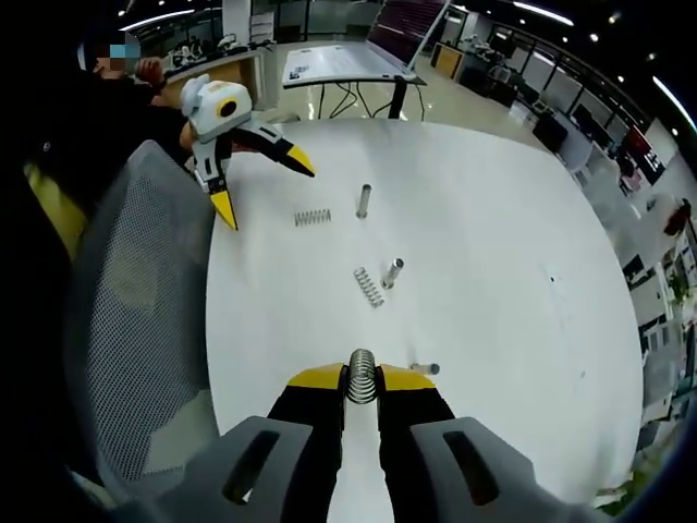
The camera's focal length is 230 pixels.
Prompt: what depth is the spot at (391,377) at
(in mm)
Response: ~96 mm

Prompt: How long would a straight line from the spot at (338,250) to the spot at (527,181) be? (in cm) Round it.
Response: ~57 cm

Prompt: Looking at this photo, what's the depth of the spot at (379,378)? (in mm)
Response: ~105 mm

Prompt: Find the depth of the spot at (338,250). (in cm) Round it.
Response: ~31 cm

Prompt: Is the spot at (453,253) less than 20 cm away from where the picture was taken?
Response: no

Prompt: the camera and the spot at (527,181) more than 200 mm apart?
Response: yes

